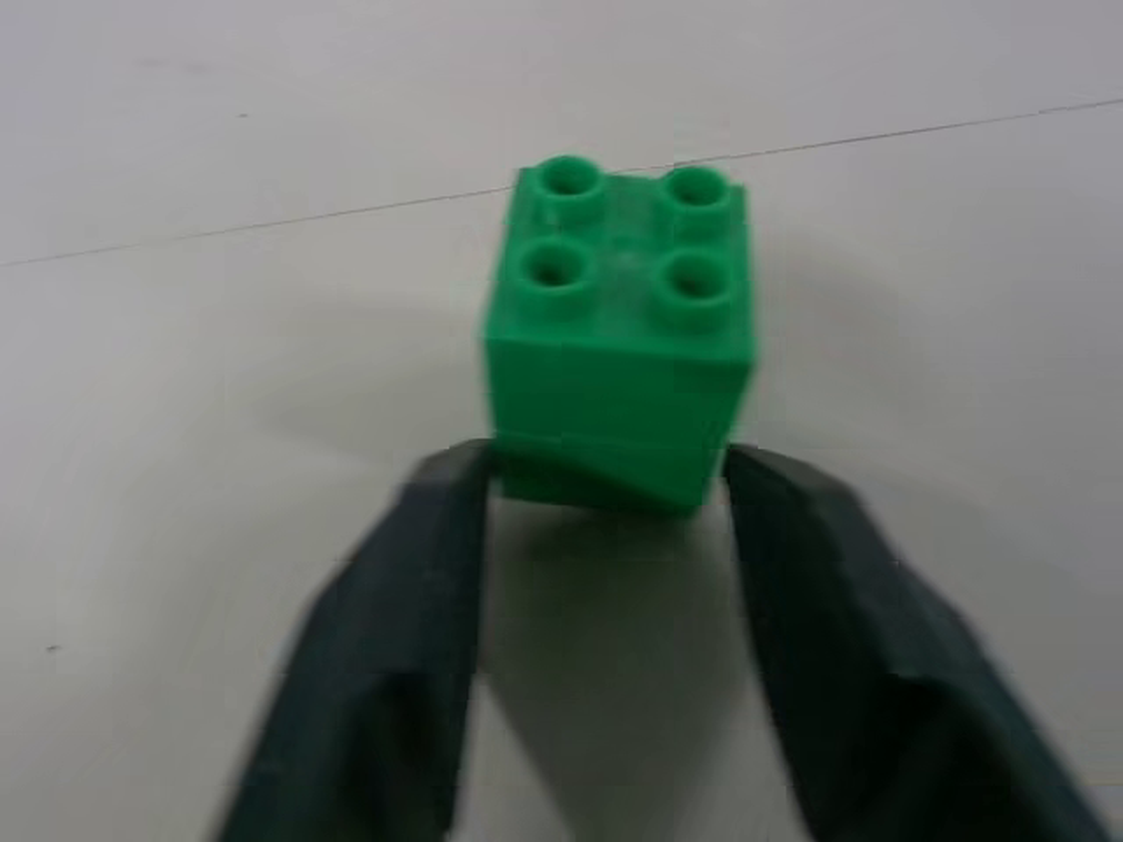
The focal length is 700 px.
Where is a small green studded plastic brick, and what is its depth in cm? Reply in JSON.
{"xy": [618, 334], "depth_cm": 8.0}
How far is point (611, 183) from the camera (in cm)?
9.4
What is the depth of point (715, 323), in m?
0.079
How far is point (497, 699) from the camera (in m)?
0.090
